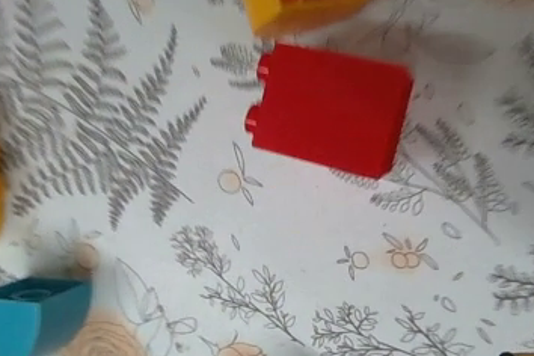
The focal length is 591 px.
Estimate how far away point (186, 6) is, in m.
0.211
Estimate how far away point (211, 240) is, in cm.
21.2
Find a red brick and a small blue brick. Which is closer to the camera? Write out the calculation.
Red brick: at (332, 109), depth ≈ 16.4 cm
Small blue brick: at (33, 320), depth ≈ 20.0 cm
Depths: 16.4 < 20.0
Answer: red brick
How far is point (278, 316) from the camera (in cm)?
20.5
